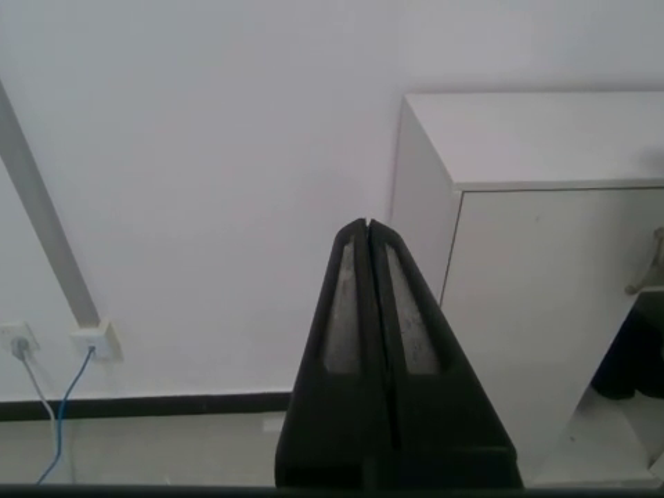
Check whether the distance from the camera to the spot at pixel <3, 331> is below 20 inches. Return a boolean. false
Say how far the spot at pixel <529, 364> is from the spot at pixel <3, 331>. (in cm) 88.1
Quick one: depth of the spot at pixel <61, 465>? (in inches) 35.9
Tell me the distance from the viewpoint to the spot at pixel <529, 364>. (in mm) 550
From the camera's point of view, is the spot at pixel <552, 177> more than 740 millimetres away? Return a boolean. false
